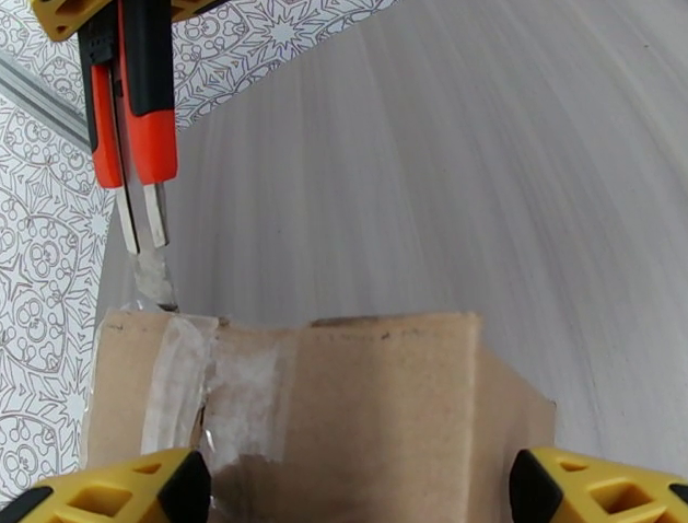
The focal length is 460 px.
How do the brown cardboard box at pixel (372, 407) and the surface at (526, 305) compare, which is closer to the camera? The brown cardboard box at pixel (372, 407).
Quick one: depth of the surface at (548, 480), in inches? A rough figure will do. Roughly 3 inches.
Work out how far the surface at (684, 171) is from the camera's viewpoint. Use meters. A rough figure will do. Roughly 0.21 meters.
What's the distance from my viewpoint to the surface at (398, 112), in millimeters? Roughly 339 millimeters.
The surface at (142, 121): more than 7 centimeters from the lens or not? Yes.
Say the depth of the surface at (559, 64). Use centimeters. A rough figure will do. Roughly 28 centimeters.
